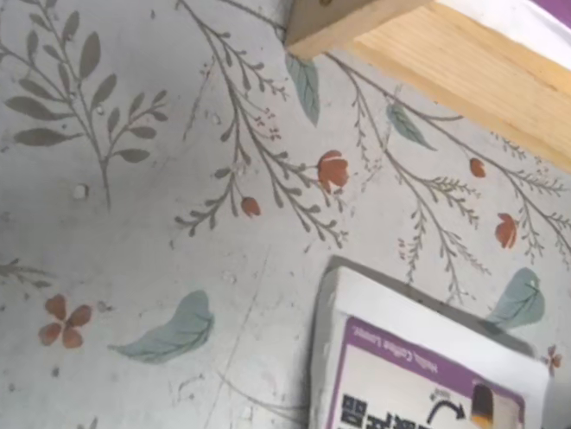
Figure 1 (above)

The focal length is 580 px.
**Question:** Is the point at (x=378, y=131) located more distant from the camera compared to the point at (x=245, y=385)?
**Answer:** yes

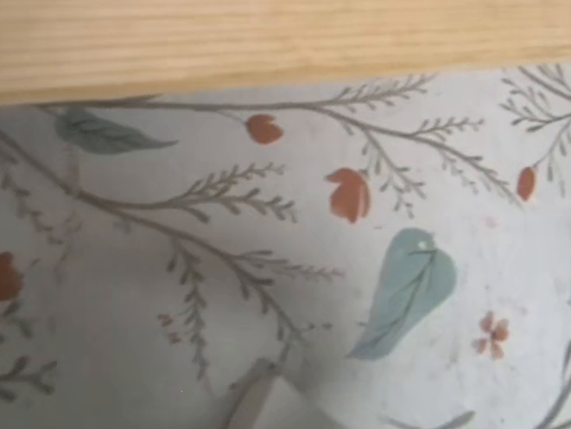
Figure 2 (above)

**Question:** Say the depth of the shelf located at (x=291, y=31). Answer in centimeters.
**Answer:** Close to 10.2 cm.

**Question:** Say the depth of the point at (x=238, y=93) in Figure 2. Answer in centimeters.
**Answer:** The point at (x=238, y=93) in Figure 2 sits about 12.2 cm away.

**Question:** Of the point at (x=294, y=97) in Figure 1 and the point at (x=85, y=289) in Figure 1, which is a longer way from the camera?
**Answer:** The point at (x=294, y=97) in Figure 1 lies farther out.

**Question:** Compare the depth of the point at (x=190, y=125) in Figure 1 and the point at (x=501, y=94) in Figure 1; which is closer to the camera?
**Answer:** The point at (x=190, y=125) in Figure 1, I think.

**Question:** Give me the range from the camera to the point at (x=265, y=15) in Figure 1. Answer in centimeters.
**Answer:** 16.8 cm, roughly.

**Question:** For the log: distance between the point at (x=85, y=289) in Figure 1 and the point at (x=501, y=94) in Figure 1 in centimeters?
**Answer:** roughly 13.3 cm

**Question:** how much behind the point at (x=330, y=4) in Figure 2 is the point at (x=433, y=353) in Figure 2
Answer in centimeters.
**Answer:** About 3.4 cm further away.

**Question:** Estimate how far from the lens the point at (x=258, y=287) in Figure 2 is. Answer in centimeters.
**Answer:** That's 12.2 cm.

